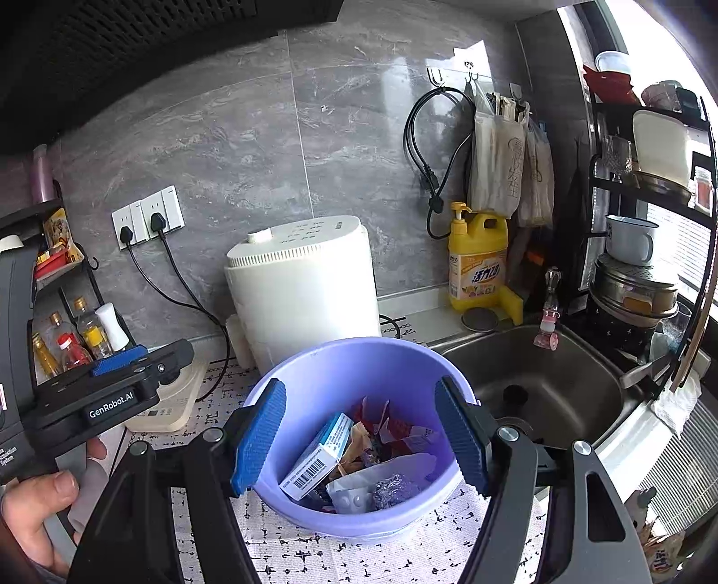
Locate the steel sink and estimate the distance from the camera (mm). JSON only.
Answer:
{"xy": [539, 382], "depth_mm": 518}

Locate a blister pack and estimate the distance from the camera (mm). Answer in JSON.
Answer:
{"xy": [355, 499], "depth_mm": 191}

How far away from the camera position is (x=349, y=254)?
12.72 inches

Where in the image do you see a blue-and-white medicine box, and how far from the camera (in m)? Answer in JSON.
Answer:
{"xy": [321, 454], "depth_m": 0.198}

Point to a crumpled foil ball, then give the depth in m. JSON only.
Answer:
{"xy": [395, 488], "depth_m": 0.184}

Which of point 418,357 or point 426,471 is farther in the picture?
point 418,357

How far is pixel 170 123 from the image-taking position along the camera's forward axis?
351 millimetres

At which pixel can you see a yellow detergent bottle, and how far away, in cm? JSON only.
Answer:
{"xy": [478, 261], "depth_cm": 53.8}

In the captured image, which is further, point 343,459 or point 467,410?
point 343,459

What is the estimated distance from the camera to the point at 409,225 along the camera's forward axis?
55.9cm

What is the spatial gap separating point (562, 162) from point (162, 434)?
1.01m

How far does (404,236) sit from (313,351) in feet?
1.23

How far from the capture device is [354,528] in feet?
0.40

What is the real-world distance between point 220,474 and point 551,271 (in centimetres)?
60.8

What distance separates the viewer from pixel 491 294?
22.85 inches

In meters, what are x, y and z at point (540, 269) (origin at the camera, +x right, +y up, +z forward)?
(0.444, 0.095, 0.566)

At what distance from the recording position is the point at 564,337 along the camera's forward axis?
1.539ft

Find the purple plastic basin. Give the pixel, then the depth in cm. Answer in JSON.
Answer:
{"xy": [359, 373], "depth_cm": 30.0}

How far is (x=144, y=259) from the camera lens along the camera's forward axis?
17.95 inches

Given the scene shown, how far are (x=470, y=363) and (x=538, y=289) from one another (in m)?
0.26

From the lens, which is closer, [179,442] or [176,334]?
[179,442]

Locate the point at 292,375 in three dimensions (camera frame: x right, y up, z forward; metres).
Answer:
(-0.068, -0.069, 0.271)

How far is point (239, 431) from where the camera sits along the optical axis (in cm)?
8.2
